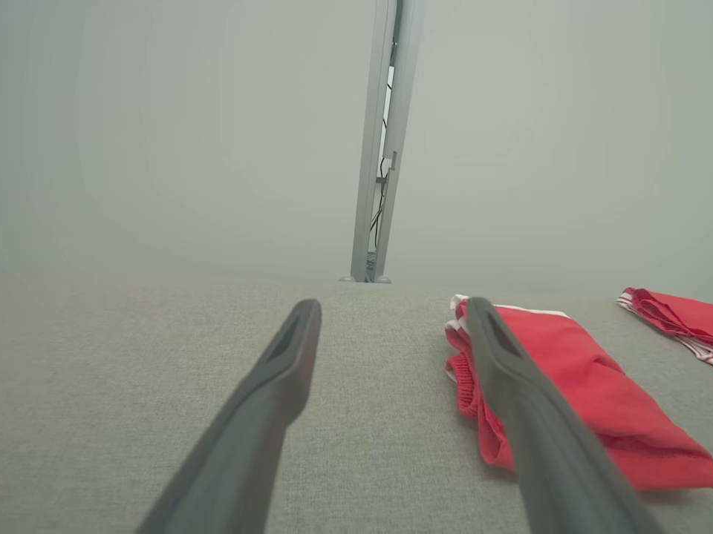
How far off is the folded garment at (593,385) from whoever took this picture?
That's 24.0cm.
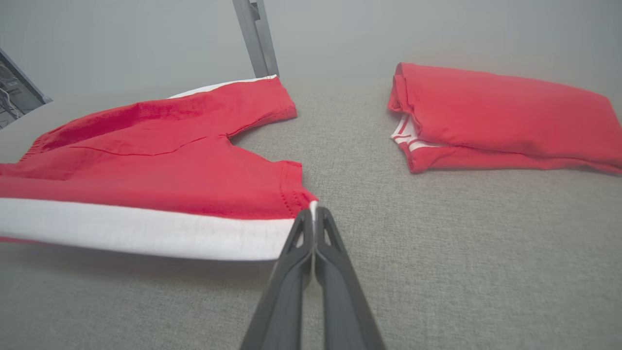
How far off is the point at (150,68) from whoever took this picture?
That's 75.2cm.
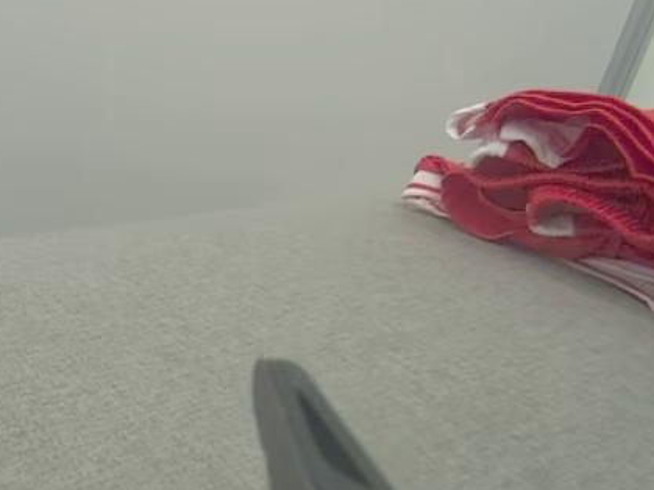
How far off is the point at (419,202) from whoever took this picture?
That's 46.3cm.
